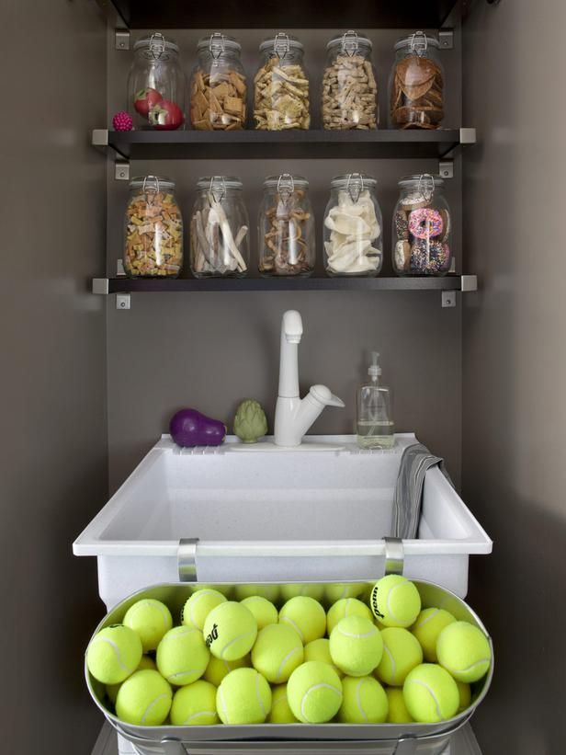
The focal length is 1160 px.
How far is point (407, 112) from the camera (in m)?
1.86
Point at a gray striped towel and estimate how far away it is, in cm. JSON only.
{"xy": [413, 489], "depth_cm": 178.1}
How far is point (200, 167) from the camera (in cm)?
200.8
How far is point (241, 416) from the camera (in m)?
1.98
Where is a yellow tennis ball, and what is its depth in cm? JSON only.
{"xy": [464, 651], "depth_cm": 134.0}
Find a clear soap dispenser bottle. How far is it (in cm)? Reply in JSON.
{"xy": [374, 410], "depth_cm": 198.8}
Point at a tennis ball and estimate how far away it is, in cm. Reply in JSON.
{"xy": [114, 654], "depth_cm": 133.4}
